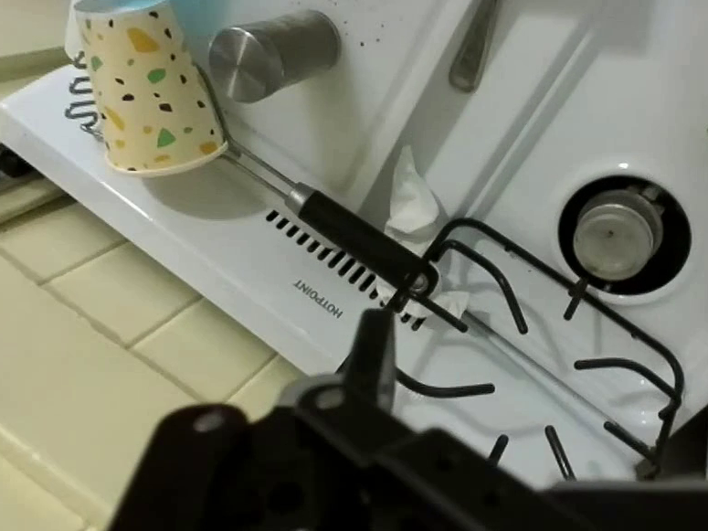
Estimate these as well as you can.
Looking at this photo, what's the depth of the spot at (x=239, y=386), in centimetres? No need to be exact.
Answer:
53 centimetres
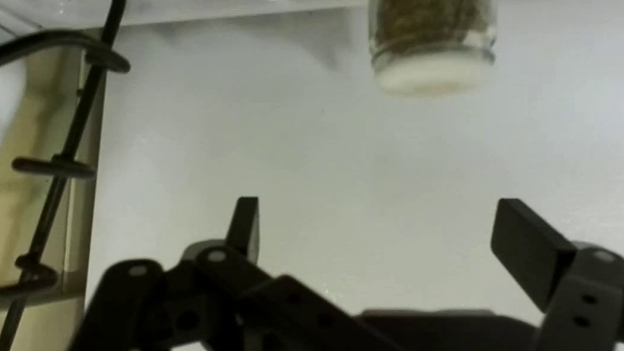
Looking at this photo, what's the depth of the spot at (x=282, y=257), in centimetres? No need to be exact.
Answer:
29 centimetres
